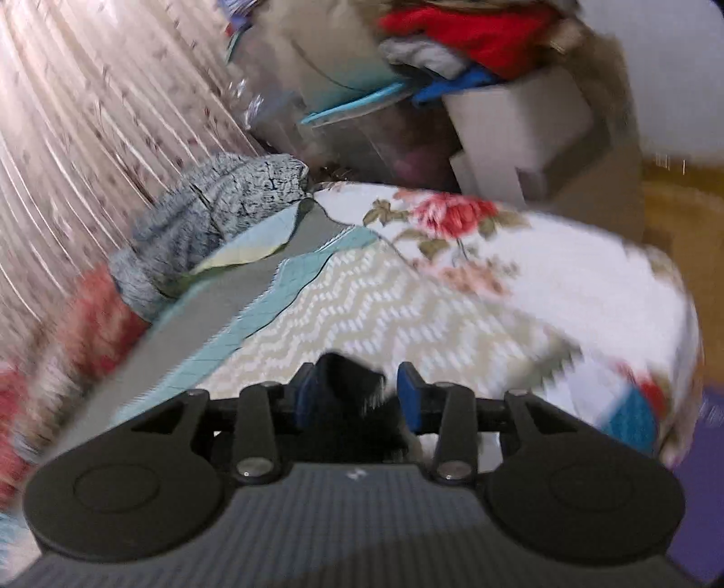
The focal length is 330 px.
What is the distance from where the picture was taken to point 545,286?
0.682ft

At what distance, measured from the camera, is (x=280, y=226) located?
592mm

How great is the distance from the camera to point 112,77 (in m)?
0.88

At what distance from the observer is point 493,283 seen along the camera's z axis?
0.24 meters

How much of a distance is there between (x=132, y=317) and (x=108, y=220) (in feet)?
2.45

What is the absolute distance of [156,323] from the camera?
0.68 meters

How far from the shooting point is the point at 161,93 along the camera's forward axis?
101.2 cm

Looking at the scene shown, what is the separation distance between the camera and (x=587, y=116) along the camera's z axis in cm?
30.9

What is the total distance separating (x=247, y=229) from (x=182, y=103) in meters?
0.88

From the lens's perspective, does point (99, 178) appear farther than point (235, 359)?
Yes

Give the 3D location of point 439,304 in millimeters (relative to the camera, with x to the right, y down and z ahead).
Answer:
(60, 9, 240)

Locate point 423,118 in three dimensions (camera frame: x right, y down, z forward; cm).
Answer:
(10.2, -26.0, 45.8)

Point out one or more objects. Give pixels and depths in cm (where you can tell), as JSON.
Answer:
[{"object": "pants", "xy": [349, 385]}, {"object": "floral sheet", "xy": [521, 272], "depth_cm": 23.3}, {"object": "curtain", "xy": [91, 113], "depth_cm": 89.8}]

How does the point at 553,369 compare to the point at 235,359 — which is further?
the point at 235,359

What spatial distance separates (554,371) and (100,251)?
1.53 m

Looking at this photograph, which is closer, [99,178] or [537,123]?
[537,123]

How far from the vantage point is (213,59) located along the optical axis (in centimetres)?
104.0

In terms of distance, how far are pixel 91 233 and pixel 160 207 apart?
64.8 centimetres
